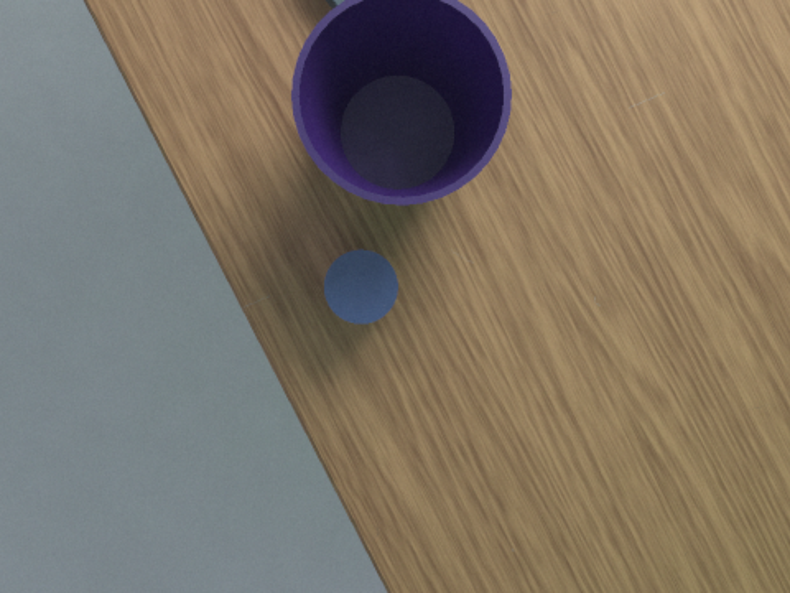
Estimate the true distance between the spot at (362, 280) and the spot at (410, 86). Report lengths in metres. approximately 0.100 metres
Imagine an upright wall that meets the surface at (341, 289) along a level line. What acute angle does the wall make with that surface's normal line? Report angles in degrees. approximately 0 deg
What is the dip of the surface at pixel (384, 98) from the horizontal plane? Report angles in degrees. approximately 0 deg
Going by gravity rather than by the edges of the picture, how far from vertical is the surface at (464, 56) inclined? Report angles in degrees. approximately 9 deg
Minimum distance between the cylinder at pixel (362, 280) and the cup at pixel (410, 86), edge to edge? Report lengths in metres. approximately 0.023 metres
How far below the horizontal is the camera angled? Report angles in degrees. approximately 89 deg
